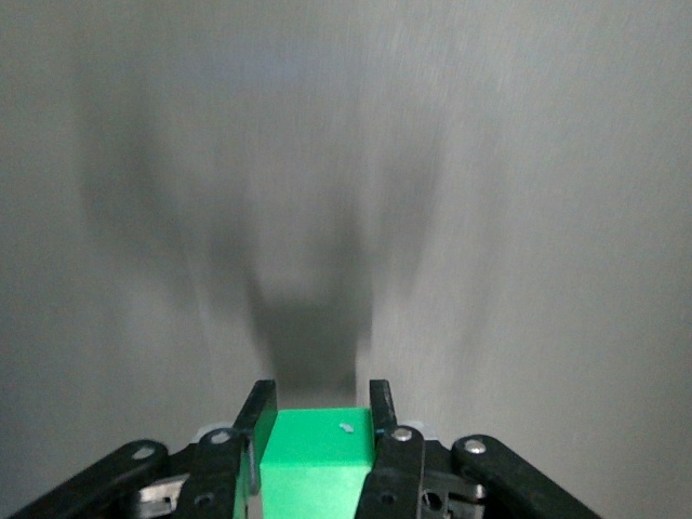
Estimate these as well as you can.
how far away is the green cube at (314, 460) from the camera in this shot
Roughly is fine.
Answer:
~13 cm
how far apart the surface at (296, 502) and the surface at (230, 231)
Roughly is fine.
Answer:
~10 cm
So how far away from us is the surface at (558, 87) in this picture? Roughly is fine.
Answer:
~16 cm
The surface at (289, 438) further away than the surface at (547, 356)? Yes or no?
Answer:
no
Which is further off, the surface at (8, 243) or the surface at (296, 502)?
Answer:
the surface at (8, 243)
